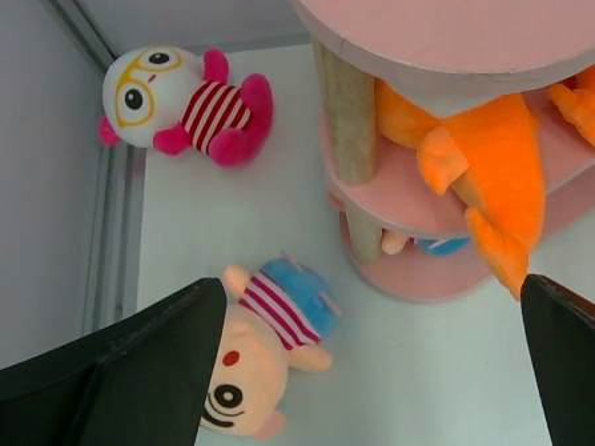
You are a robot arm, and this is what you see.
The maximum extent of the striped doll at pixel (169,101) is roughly 18.5 cm.
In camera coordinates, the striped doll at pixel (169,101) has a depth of 55.9 cm.
